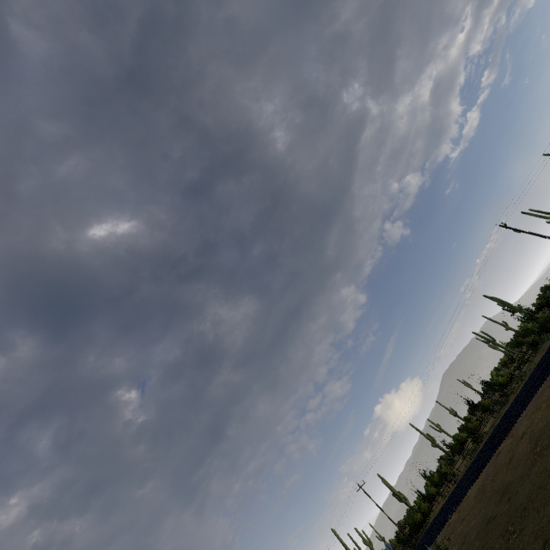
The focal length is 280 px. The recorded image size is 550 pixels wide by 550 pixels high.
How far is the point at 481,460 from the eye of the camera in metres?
22.7

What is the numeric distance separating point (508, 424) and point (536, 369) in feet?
19.4

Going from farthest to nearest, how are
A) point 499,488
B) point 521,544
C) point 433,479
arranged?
point 433,479 > point 499,488 > point 521,544

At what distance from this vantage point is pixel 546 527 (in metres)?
8.59

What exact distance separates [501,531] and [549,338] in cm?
2192

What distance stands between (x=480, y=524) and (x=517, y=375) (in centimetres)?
1859

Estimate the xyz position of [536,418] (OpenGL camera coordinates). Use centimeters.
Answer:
(1459, -802, -1533)

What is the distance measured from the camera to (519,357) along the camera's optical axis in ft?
107

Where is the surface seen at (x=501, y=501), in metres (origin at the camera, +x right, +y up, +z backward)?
(11.05, -11.05, -13.42)

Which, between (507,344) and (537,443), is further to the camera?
(507,344)

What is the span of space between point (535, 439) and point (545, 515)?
6.31 meters

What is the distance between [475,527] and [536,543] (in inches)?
341

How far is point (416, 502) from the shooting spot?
5359 centimetres

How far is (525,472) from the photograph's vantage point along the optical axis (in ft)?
41.4

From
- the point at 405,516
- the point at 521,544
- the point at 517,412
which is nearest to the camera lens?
the point at 521,544

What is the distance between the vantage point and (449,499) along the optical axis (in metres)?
27.1

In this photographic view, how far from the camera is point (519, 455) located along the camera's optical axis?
14.6m

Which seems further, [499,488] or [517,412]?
[517,412]

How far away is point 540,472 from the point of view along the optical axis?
11148 millimetres

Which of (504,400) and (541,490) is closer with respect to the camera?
(541,490)

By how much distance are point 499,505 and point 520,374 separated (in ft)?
61.9

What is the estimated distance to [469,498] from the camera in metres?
19.3

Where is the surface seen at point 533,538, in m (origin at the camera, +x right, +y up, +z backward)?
(8.35, -8.52, -8.89)
